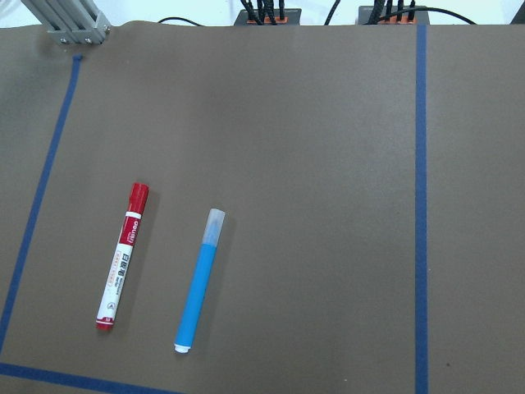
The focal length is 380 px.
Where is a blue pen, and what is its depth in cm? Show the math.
Location: (184, 336)
Opposite edges: (180, 352), (219, 210)
Span in the image = sqrt((219 - 180)^2 + (352 - 210)^2) = 147 px
True span ≈ 13.4 cm
Distance = focal length * true span / span in the image = 380 * 13.4 / 147 = 34.6 cm
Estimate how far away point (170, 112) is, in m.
0.427
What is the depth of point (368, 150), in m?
0.380
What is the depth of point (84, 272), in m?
0.381
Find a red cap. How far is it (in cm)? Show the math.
Location: (139, 190)
Opposite edges: (134, 211), (142, 184)
Span in the image = sqrt((142 - 134)^2 + (211 - 184)^2) = 28 px
True span ≈ 3.0 cm
Distance = focal length * true span / span in the image = 380 * 3.0 / 28 = 40.7 cm
